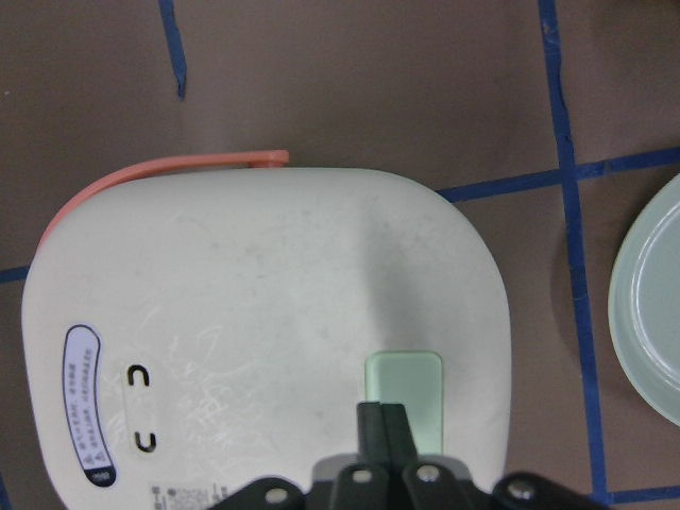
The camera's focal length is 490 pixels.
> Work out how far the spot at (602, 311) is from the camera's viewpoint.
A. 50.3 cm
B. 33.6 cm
B
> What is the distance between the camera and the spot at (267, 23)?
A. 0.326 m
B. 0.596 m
A
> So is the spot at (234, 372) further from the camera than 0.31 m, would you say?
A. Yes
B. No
B
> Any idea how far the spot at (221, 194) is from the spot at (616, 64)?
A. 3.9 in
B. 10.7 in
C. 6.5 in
B
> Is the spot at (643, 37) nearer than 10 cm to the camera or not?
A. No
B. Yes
A
